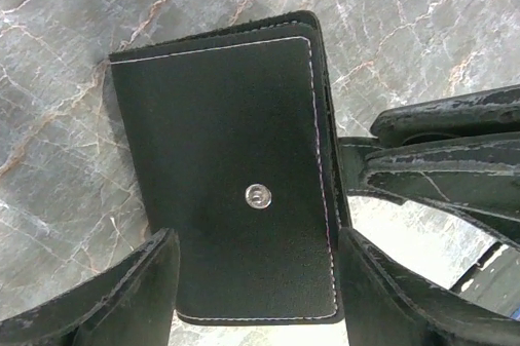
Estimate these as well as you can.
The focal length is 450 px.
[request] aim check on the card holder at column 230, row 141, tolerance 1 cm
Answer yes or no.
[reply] No
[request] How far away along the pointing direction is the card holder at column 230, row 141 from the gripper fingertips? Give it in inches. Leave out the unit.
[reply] 0.8
